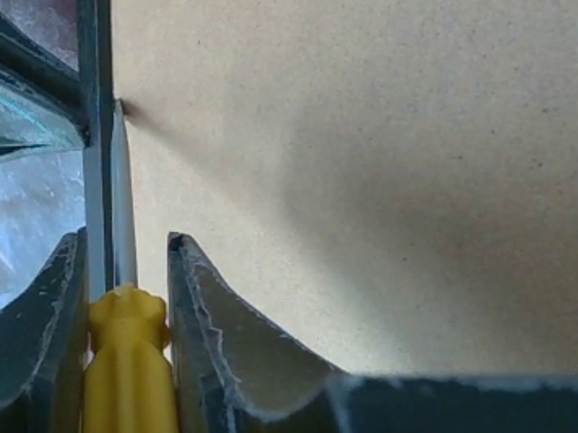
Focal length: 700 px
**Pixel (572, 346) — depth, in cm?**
About 11.0 centimetres.

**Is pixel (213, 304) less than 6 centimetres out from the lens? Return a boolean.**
False

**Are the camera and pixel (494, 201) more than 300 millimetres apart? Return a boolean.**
False

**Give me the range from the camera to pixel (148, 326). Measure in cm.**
About 11.5 centimetres.

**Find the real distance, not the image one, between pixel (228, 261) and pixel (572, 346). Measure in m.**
About 0.092 metres.

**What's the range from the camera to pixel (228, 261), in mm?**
About 184 millimetres.

